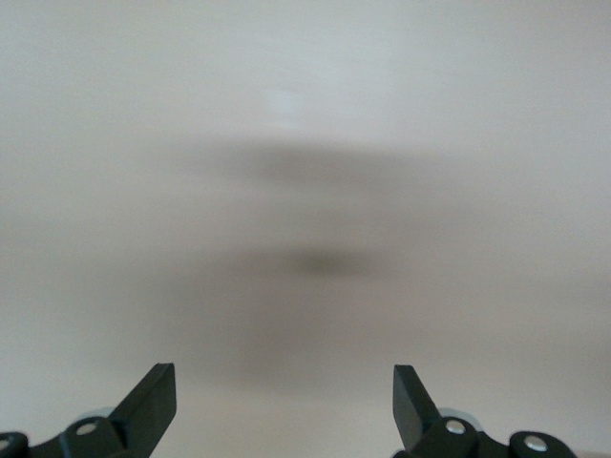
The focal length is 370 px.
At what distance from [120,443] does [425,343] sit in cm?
34.4

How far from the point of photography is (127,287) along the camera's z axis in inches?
15.27

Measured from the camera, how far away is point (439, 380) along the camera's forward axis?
15.97 inches

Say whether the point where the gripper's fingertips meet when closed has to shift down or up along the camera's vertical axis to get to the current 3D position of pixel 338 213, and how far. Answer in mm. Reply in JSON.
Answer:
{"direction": "up", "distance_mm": 81}

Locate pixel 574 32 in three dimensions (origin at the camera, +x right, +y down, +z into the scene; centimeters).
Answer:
(20.9, -15.7, 28.9)

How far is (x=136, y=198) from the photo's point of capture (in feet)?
1.163

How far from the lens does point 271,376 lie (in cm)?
41.6

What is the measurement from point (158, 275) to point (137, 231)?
5.0 centimetres

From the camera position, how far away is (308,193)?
13.55 inches

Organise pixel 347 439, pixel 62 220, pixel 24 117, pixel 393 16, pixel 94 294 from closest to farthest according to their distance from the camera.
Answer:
pixel 393 16, pixel 24 117, pixel 62 220, pixel 94 294, pixel 347 439

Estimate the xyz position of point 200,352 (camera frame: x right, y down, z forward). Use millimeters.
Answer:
(-120, 133, 411)

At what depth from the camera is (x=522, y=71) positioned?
0.300 meters

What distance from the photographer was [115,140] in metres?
0.337

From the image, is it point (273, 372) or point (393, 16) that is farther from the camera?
point (273, 372)

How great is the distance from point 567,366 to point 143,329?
45.9 centimetres

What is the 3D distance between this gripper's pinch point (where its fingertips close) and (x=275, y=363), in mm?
260

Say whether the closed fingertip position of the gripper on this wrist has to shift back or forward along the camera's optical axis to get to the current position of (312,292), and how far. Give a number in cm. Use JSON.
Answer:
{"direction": "forward", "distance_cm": 21.4}

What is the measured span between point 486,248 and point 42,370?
1.679 ft

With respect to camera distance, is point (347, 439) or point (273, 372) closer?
point (273, 372)

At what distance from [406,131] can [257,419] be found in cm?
36.3

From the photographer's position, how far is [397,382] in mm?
141

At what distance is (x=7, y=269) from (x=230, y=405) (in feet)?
0.932

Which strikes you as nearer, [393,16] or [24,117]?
[393,16]

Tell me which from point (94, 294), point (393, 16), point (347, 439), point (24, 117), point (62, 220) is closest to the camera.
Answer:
point (393, 16)

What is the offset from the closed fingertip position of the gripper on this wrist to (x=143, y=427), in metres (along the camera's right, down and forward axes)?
(-0.044, 0.002, -0.043)

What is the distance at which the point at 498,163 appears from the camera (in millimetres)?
325

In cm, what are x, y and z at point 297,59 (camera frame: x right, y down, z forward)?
(-0.9, -14.4, 30.6)
